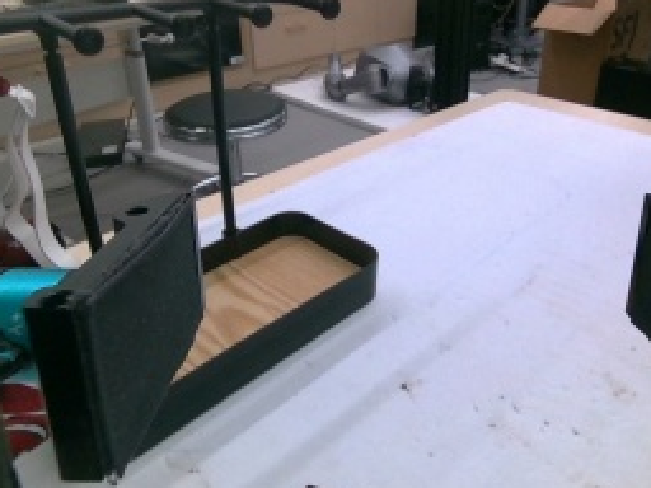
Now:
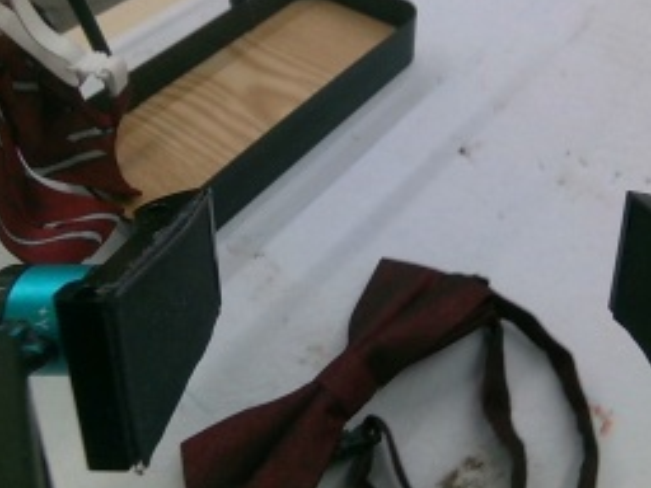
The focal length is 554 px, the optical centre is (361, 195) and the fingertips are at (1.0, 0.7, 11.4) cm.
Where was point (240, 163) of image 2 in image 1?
[196, 376]
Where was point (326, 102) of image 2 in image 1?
[287, 328]
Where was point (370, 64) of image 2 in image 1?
[332, 298]
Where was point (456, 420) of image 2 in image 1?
out of view
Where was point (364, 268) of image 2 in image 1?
out of view
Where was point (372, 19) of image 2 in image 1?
[343, 259]
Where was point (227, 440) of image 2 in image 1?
out of view
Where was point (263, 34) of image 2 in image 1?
[246, 263]
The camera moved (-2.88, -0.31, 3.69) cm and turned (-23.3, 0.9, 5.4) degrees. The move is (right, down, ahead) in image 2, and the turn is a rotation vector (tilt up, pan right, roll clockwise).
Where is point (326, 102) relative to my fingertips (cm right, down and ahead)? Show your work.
Same point in image 1: (287, 328)
Lens distortion: small
Without the rotation = (287, 328) rotated by (23.3, -0.9, -5.4) degrees = (281, 106)
Parallax in x = 281 − 326 = -45 px
Pixels from centre = 281 − 361 = -80 px
Depth = (focal length × move right − pixels from centre × move ahead) / parallax = (554 × (-2.88) − (-80) × 3.69) / (-45) = (-1595.52 − (-295.2)) / (-45) = -1300.32 / (-45) = 28.9 cm
Right of the camera = (x − centre x) × depth / focal length = (326 − 361) × 28.9 / 554 = -1.8 cm
Down from the camera = (y − centre y) × depth / focal length = (102 − 195) × 28.9 / 554 = -4.9 cm
Offset = (right, down, depth) − fingertips = (-1.8, -4.9, 28.9) − (1.0, 0.7, 11.4) = (-2.8, -5.6, 17.5) cm
Between the fingers? no
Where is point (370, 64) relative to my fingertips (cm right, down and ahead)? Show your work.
Same point in image 1: (332, 298)
Lens distortion: small
Without the rotation = (332, 298) rotated by (23.3, -0.9, -5.4) degrees = (322, 73)
Parallax in x = 322 − 370 = -48 px
Pixels from centre = 322 − 361 = -39 px
Depth = (focal length × move right − pixels from centre × move ahead) / parallax = (554 × (-2.88) − (-39) × 3.69) / (-48) = (-1595.52 − (-143.91)) / (-48) = -1451.61 / (-48) = 30.2 cm
Right of the camera = (x − centre x) × depth / focal length = (370 − 361) × 30.2 / 554 = 0.5 cm
Down from the camera = (y − centre y) × depth / focal length = (64 − 195) × 30.2 / 554 = -7.1 cm
Offset = (right, down, depth) − fingertips = (0.5, -7.1, 30.2) − (1.0, 0.7, 11.4) = (-0.5, -7.8, 18.8) cm
Between the fingers? no
